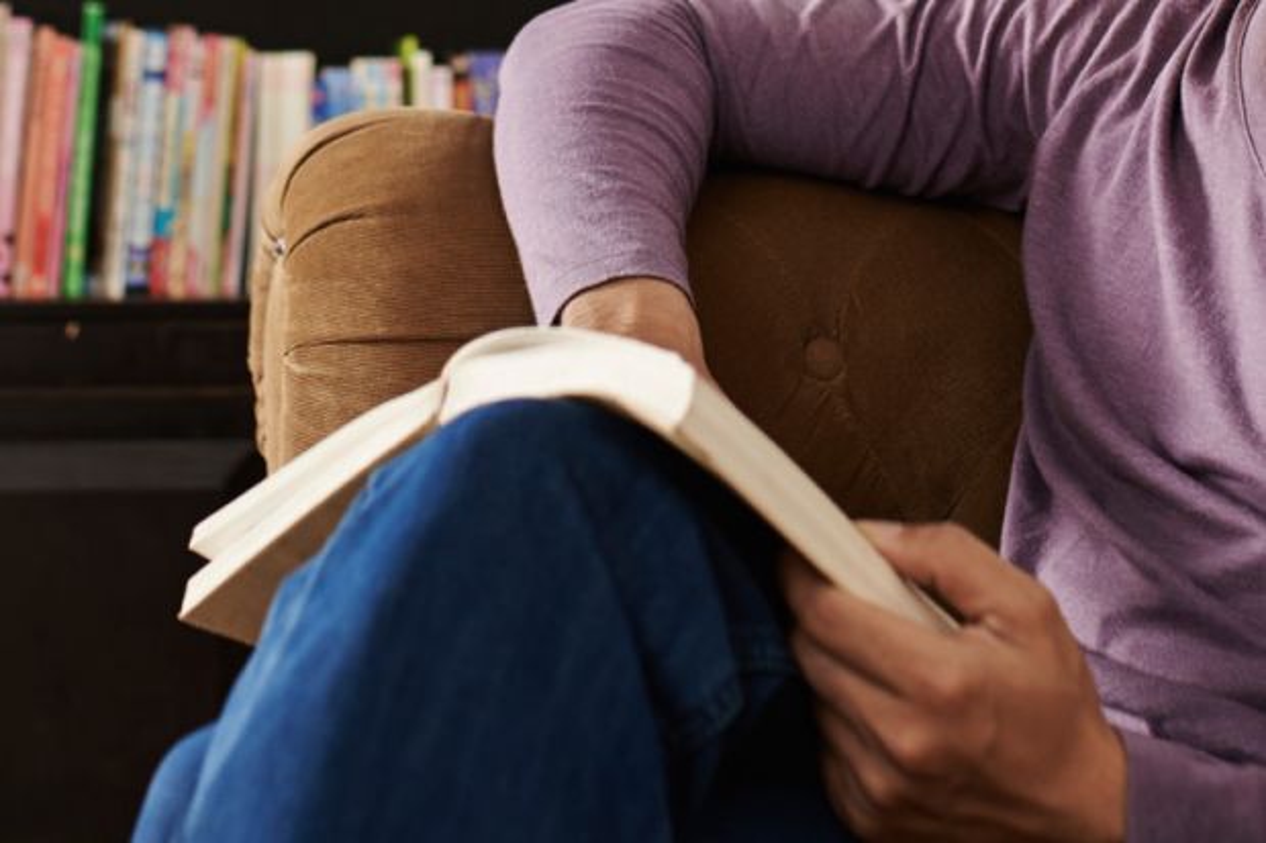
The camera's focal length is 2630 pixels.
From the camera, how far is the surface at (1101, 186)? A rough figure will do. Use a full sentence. The range from the camera to the surface at (1101, 186) is 47 inches.
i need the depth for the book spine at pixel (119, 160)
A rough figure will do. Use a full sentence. Measured from the camera, the book spine at pixel (119, 160) is 76 inches away.
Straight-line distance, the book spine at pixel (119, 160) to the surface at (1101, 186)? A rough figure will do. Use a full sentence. The book spine at pixel (119, 160) and the surface at (1101, 186) sit about 37 inches from each other.
